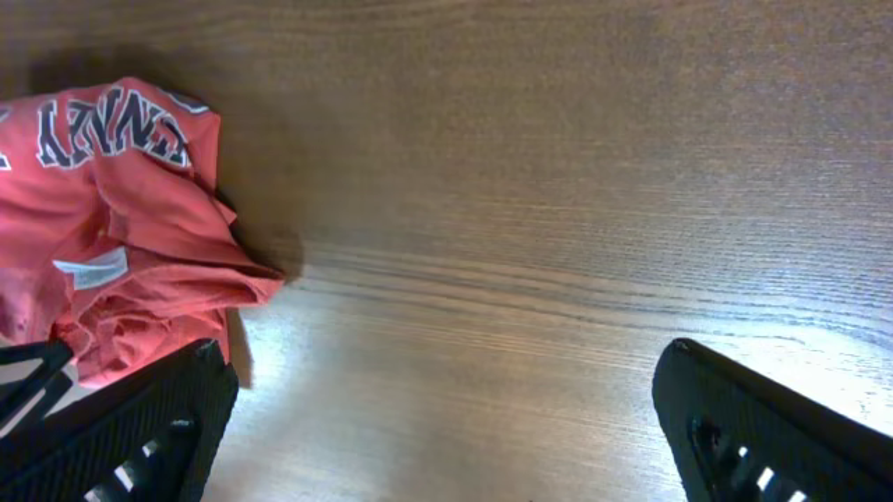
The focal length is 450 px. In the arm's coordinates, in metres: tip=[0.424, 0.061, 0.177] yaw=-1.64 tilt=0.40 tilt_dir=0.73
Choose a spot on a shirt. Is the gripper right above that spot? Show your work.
Shirt: pixel (113, 265)
Where the gripper would land: (535, 260)
Error right in the image: about -0.281 m
Error up in the image: about -0.010 m
Image right, in the arm's axes = (cos(yaw), sin(yaw)) = (cos(-1.64), sin(-1.64)) = (-0.069, -0.998)
Image up, in the arm's axes = (-sin(yaw), cos(yaw)) = (0.998, -0.069)
Move = error right * image right + error up * image up = -0.281 * (-0.069, -0.998) + (-0.010) * (0.998, -0.069) = (0.009, 0.281) m
Goal = tip + move = (0.424, 0.061) + (0.009, 0.281) = (0.433, 0.342) m
Distance to move = sqrt(0.009^2 + 0.281^2) = 0.281 m
Lined up (within 0.02 m)? 0.281 >= 0.02, so no
